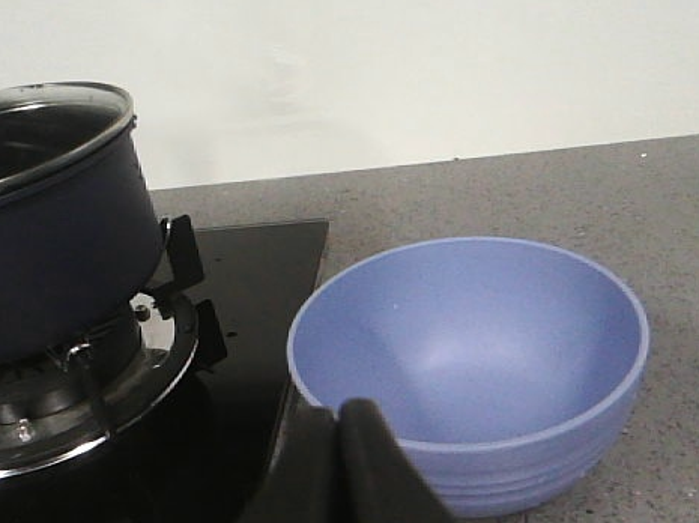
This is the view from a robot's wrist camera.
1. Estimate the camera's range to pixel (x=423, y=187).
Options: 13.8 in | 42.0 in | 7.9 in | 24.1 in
24.1 in
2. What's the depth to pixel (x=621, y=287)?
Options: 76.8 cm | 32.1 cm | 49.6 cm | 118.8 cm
32.1 cm
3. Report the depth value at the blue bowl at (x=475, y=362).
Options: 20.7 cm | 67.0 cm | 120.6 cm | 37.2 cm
37.2 cm
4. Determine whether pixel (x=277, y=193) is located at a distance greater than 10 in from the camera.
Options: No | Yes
Yes
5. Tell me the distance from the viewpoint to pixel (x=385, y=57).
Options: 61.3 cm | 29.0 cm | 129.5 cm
61.3 cm
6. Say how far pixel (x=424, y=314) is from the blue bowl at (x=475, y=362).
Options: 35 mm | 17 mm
35 mm
